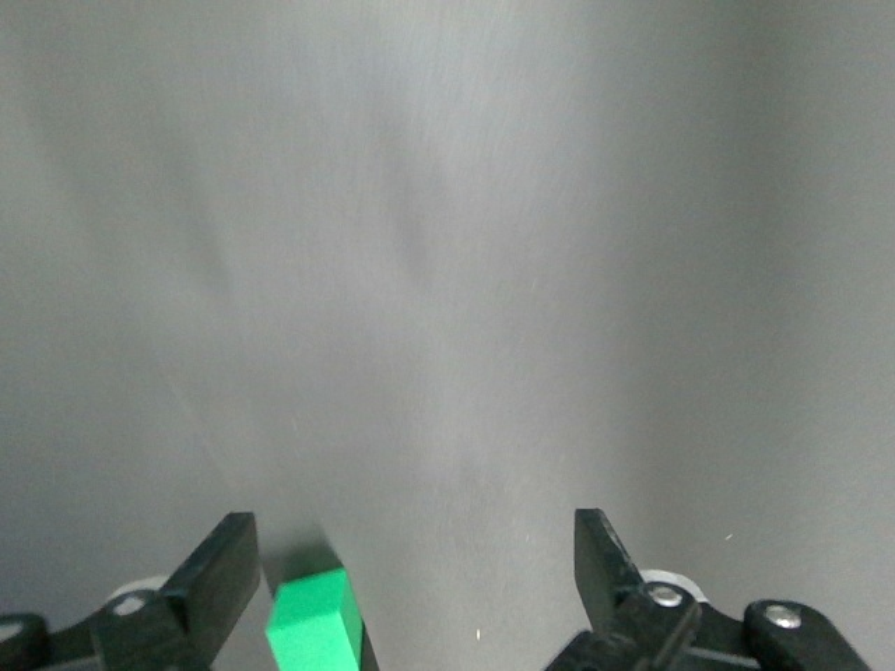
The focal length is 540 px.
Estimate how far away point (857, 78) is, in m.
0.27
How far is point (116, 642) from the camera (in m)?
0.09
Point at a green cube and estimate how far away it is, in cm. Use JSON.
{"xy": [315, 628], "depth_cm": 25.4}
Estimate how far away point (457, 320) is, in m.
0.27
